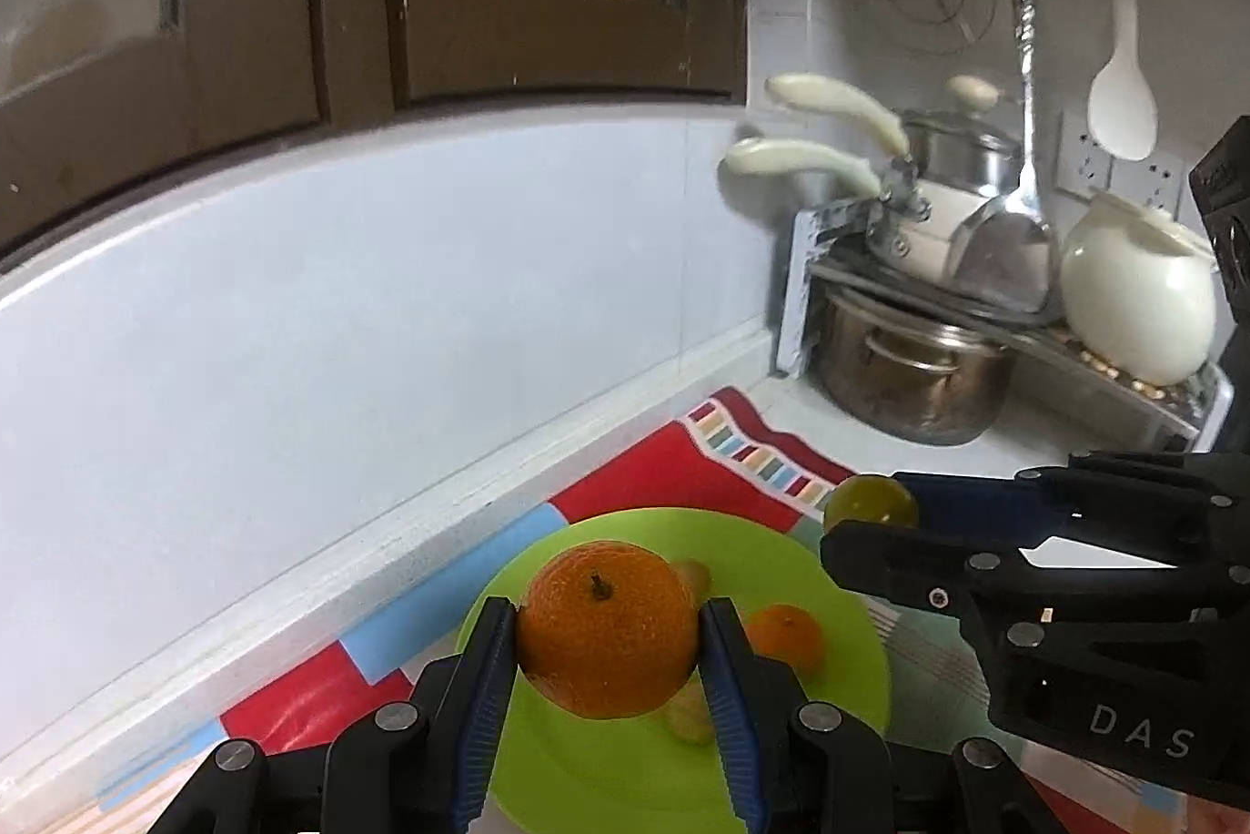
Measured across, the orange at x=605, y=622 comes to 3.5 centimetres.
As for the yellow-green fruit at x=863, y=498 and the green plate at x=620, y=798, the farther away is the green plate.
